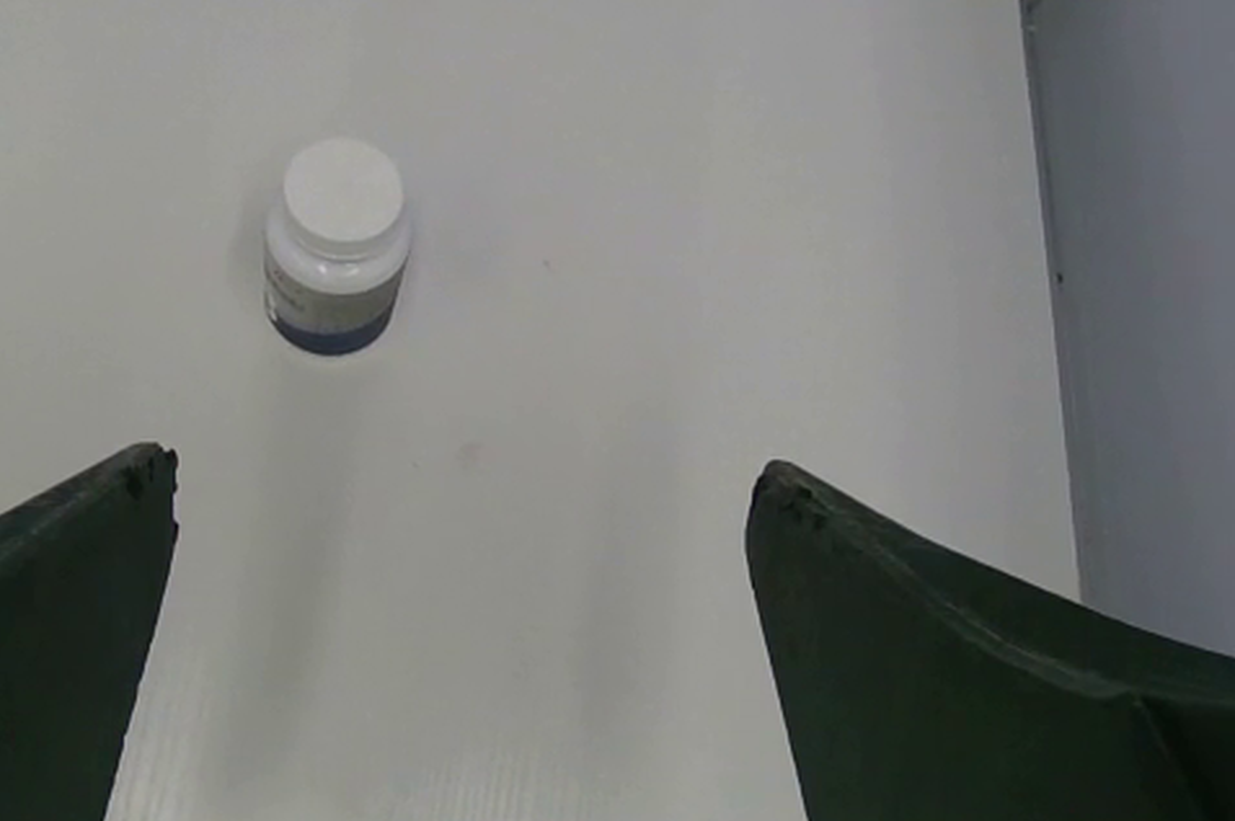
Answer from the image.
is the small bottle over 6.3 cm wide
nope

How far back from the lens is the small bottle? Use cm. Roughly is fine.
32 cm

